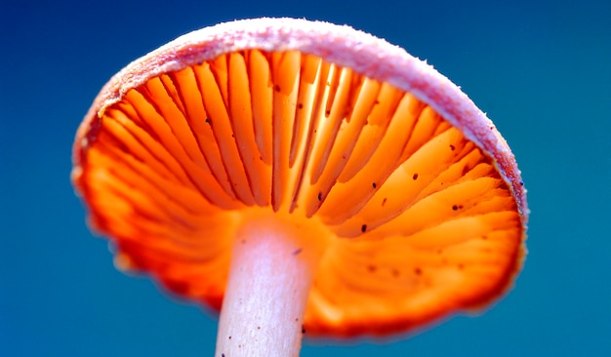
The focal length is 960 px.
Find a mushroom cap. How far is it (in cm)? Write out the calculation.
Location: (306, 171)
Opposite edges: (84, 120), (525, 225)
Apparent size = sqrt((525 - 84)^2 + (225 - 120)^2) = 453 px
True size ≈ 2.9 cm
Depth = focal length * true size / apparent size = 960 * 2.9 / 453 = 6.1 cm
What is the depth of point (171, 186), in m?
0.067
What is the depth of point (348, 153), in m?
0.058
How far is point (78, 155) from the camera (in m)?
0.063
